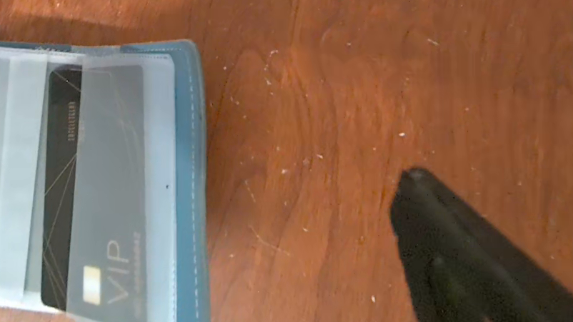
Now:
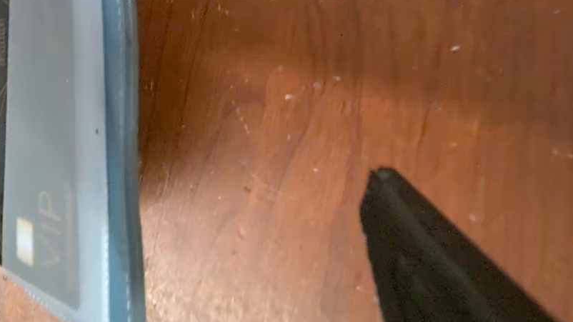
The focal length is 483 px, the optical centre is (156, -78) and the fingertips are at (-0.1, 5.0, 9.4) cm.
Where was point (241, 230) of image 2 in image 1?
[249, 282]
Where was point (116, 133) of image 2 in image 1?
[186, 187]
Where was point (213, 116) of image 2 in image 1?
[226, 187]
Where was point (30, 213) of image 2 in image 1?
[98, 260]
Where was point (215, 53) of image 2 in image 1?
[228, 135]
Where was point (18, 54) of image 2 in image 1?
[88, 131]
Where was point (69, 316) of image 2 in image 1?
out of view
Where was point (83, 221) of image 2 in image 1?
[152, 261]
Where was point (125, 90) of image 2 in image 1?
[195, 152]
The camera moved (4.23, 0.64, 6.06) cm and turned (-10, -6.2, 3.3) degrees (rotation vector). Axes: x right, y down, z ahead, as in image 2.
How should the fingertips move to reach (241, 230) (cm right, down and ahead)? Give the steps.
In image 1: (249, 282)
Lens distortion: small
Without the rotation = (249, 282) rotated by (10, 6.2, -3.3) degrees = (309, 166)
Shift in x = 309 - 241 = 68 px
Pixels from centre = 309 - 156 = 153 px
Depth = (focal length × move right - pixels from centre × move ahead) / shift = (483 × 4.23 - 153 × 6.06) / 68 = (2043.09 - 927.18) / 68 = 1115.91 / 68 = 16.4 cm
Right of the camera ≈ 2.9 cm
Down from the camera ≈ 9.9 cm
From the fingertips = (right, down, depth) - fingertips = (2.9, 9.9, 16.4) - (-0.1, 5.0, 9.4) = (3.0, 4.9, 7.0) cm
Between the fingers? no
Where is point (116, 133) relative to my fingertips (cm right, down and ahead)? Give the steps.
In image 1: (186, 187)
Lens distortion: small
Without the rotation = (186, 187) rotated by (10, 6.2, -3.3) degrees = (247, 85)
Shift in x = 247 - 116 = 131 px
Pixels from centre = 247 - 156 = 91 px
Depth = (focal length × move right - pixels from centre × move ahead) / shift = (483 × 4.23 - 91 × 6.06) / 131 = (2043.09 - 551.46) / 131 = 1491.63 / 131 = 11.4 cm
Right of the camera ≈ -1.0 cm
Down from the camera ≈ 4.7 cm
From the fingertips = (right, down, depth) - fingertips = (-1.0, 4.7, 11.4) - (-0.1, 5.0, 9.4) = (-0.9, -0.3, 2.0) cm
Between the fingers? no
